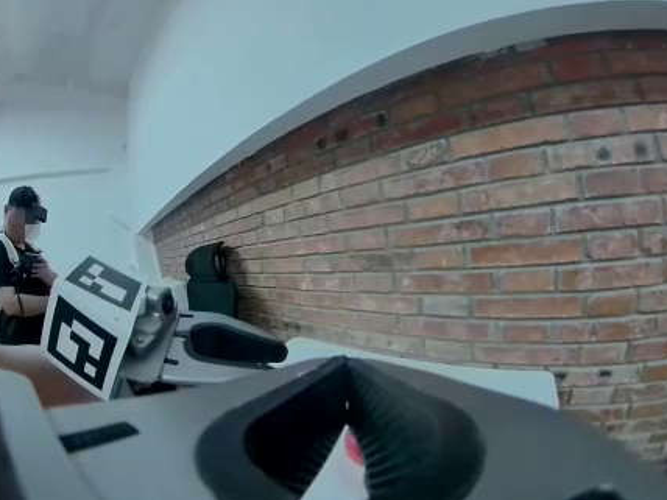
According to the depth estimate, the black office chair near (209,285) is 867 millimetres from the camera.
